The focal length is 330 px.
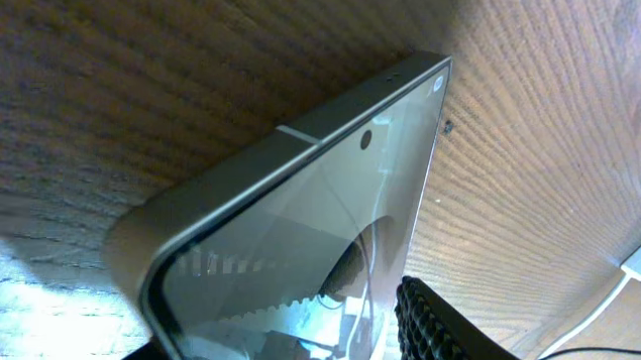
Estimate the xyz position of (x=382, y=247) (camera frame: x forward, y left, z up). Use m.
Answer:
(0.101, -0.019, -0.021)

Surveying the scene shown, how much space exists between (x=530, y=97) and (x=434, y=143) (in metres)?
0.044

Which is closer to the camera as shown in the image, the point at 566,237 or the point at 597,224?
the point at 566,237

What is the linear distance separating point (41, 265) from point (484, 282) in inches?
8.44

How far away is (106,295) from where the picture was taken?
0.076m

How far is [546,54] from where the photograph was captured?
0.340 feet

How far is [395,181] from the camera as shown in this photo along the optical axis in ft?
0.282

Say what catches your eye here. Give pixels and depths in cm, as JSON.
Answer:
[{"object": "glossy phone", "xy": [302, 230], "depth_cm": 7.1}]

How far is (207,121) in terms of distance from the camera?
64mm

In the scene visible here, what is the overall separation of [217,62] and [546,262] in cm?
28.5

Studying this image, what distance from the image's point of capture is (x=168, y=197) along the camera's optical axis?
2.60 inches

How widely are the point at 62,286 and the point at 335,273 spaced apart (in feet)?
0.206

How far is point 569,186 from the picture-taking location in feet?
0.593

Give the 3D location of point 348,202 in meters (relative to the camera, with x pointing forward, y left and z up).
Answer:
(0.077, -0.007, -0.005)

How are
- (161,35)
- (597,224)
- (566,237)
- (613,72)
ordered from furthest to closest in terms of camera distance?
(597,224) > (566,237) > (613,72) > (161,35)

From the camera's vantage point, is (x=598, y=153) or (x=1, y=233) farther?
(x=598, y=153)

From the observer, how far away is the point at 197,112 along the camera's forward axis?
62 millimetres

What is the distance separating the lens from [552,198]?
17.8cm
